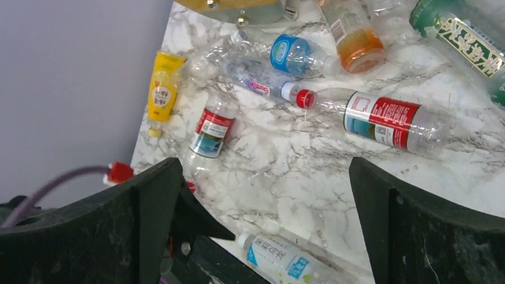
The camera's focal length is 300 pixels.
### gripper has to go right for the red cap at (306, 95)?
Yep.

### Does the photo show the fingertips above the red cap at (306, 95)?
Nope.

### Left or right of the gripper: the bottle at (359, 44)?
Right, judging by the image.

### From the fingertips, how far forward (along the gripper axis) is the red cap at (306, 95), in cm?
Approximately 26.4 centimetres.

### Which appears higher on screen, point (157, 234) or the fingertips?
In the 2D image, the fingertips appear higher than point (157, 234).

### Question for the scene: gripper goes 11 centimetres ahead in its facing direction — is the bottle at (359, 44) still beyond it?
Yep.

